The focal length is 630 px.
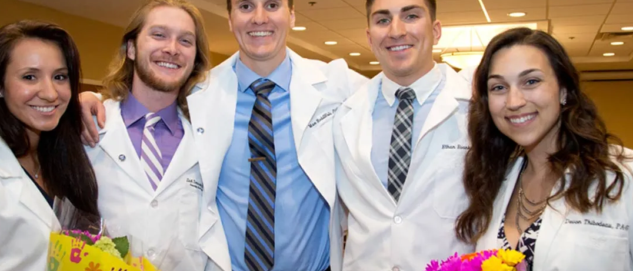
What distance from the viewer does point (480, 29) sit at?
9.83 metres

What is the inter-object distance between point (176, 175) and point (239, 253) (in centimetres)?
41

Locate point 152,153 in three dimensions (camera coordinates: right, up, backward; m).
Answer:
(-0.62, -0.07, -2.35)

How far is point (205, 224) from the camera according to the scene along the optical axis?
233cm

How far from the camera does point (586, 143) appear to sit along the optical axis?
1897 millimetres

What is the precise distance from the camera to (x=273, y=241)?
2.42 meters

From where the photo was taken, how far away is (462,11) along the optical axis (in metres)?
8.52

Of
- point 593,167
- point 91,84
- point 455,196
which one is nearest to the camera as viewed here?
point 593,167

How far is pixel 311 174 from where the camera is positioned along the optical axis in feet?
8.11

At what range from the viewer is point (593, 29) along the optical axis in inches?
396

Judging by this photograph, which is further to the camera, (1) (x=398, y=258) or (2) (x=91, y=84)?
(2) (x=91, y=84)

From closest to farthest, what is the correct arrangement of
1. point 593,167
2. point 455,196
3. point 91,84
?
1. point 593,167
2. point 455,196
3. point 91,84

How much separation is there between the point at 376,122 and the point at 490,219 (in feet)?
2.17

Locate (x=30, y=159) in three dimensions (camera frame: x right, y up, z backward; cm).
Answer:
(-94, -8, -203)

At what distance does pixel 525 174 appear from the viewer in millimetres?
2085

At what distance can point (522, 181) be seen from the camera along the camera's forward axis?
208 cm

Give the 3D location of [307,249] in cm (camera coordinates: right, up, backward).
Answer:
(-3, -46, -251)

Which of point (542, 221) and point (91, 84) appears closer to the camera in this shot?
point (542, 221)

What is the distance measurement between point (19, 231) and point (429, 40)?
1.65 m

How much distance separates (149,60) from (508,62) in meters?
1.36

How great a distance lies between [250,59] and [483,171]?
3.62ft

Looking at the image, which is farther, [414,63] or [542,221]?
[414,63]

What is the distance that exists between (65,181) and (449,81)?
57.8 inches
